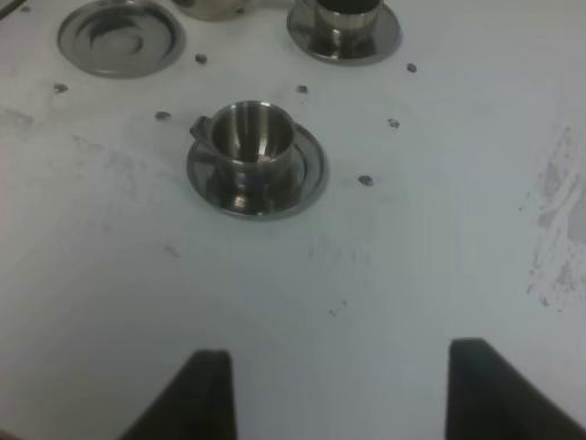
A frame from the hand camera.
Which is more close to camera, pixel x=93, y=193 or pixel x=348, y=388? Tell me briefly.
Looks like pixel x=348, y=388.
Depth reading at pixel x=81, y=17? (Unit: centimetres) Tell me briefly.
Roughly 57.1 centimeters from the viewpoint.
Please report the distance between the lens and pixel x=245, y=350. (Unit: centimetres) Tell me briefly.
Roughly 39.6 centimeters from the viewpoint.
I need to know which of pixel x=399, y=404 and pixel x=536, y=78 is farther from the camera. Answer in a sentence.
Pixel x=536, y=78 is further away.
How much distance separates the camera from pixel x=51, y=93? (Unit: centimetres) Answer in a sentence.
It's 52.4 centimeters away.
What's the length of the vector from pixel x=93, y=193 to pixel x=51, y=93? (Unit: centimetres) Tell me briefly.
Roughly 10.9 centimeters.
